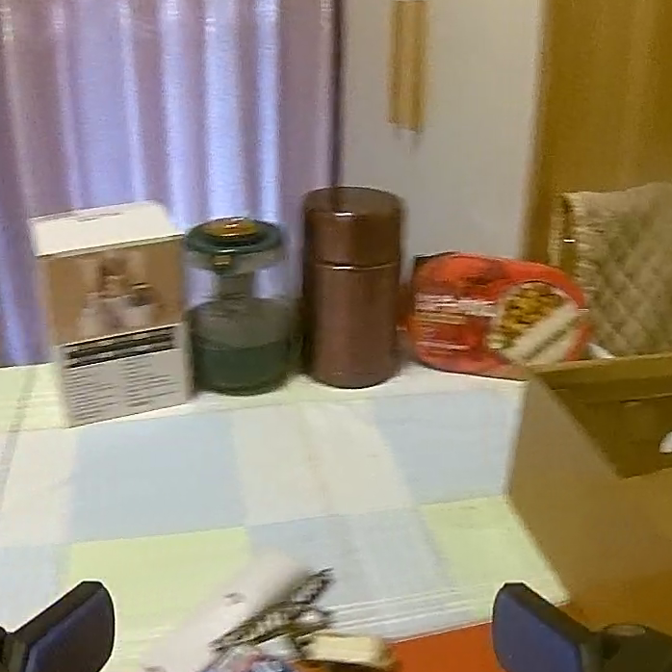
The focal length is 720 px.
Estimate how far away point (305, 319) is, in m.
0.761
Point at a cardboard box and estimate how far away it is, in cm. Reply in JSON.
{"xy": [112, 269], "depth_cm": 63.1}
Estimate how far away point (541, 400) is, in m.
0.530
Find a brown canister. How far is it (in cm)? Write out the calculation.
Location: (352, 251)
Edge pixels: (350, 387), (353, 187)
Apparent size = √((353 − 350)² + (387 − 187)²) = 200 px
Real size ≈ 21.3 cm
Distance from the camera = focal length × real size / apparent size = 720 × 21.3 / 200 = 76.7 cm
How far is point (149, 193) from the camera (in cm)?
150.6
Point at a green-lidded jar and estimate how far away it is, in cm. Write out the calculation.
Location: (240, 334)
Edge pixels: (229, 217), (249, 392)
Apparent size = √((249 − 229)² + (392 − 217)²) = 176 px
Real size ≈ 18.2 cm
Distance from the camera = focal length × real size / apparent size = 720 × 18.2 / 176 = 74.5 cm
